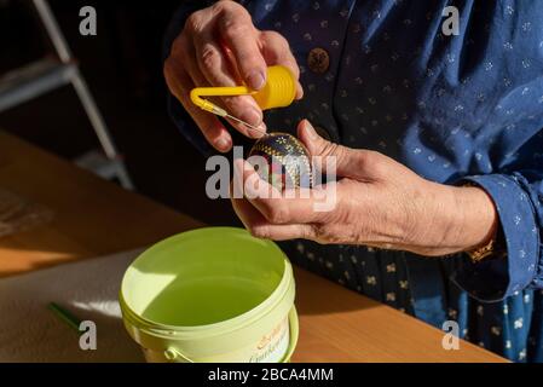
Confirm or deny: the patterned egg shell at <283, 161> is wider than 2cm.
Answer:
Yes
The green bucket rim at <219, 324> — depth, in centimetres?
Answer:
72.0cm or so.
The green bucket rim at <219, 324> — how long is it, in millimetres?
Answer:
It measures roughly 121mm.
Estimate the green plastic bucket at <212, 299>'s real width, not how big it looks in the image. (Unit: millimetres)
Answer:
Roughly 136mm.
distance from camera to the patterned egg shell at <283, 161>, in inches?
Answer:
Maybe 28.8in.
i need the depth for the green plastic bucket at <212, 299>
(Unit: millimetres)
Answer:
Maybe 842mm.
